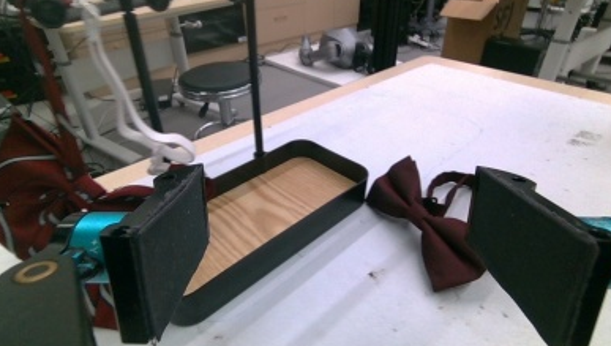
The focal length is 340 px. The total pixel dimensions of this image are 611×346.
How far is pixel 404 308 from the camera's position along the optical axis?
0.23 metres

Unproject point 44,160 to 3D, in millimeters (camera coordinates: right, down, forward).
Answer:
(-156, -8, 201)

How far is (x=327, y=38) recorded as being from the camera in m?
2.54

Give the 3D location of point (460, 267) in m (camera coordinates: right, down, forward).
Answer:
(0.106, 0.064, 0.235)

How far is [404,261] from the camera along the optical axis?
0.26 m

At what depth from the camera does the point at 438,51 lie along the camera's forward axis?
3.11 metres

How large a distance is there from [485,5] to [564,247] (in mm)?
2433

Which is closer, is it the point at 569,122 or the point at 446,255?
the point at 446,255

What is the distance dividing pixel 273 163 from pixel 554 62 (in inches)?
81.39

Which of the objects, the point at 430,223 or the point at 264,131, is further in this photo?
the point at 264,131

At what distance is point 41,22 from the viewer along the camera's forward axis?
0.451 feet

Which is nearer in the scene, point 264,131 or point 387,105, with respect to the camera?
point 264,131

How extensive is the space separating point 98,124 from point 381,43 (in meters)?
1.60

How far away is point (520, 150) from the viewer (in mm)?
395

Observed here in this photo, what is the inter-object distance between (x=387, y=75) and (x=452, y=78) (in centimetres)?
12.2

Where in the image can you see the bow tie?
(430,231)

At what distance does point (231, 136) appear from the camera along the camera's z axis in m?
0.47

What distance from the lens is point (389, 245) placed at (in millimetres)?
276

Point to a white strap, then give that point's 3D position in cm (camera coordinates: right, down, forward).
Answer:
(122, 89), at (-9.9, -4.6, 18.3)
